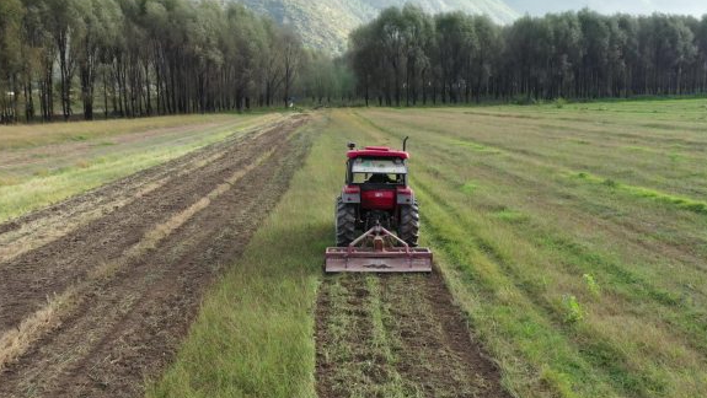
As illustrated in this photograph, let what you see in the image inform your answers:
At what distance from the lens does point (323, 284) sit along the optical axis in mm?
8875

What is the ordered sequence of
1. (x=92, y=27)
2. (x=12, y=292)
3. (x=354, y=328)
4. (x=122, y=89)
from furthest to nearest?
(x=122, y=89), (x=92, y=27), (x=12, y=292), (x=354, y=328)

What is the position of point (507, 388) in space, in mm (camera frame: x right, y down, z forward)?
(1619, 1998, 5627)

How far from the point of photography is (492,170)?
21.8 meters

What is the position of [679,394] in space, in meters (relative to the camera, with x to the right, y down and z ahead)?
(3.30, 1.99, 5.37)

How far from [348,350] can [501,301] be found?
2705 millimetres

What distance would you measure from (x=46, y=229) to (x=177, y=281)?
5727mm

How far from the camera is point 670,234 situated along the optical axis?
1153cm

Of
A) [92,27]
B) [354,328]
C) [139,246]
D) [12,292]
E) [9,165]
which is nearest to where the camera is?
[354,328]

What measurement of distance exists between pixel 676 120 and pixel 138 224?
4230cm

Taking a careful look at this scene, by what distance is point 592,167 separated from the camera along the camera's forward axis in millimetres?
21159

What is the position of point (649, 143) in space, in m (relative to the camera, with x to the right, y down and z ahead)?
(16.00, -3.02, 28.33)

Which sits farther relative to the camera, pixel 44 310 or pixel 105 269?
pixel 105 269

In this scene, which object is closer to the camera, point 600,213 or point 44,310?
point 44,310

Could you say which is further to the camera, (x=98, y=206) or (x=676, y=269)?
(x=98, y=206)

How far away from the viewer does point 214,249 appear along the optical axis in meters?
11.1

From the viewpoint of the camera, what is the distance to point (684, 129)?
34438mm

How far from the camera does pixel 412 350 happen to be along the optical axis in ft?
21.5

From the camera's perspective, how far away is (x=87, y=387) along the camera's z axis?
5.77m

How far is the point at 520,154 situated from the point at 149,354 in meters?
23.0

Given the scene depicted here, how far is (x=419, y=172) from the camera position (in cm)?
2157

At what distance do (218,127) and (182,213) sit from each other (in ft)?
134

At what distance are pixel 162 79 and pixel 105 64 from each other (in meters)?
10.8
